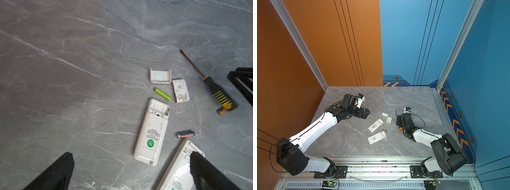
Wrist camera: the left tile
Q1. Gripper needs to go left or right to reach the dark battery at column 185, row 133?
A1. The dark battery at column 185, row 133? right.

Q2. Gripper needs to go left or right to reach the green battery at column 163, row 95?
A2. The green battery at column 163, row 95? right.

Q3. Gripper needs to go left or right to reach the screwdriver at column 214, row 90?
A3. The screwdriver at column 214, row 90? right.

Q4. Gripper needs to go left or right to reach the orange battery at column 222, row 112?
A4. The orange battery at column 222, row 112? right.

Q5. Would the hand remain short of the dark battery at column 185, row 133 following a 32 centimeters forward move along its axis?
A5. no

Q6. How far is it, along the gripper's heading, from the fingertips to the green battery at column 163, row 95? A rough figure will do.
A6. Still 20 centimeters.

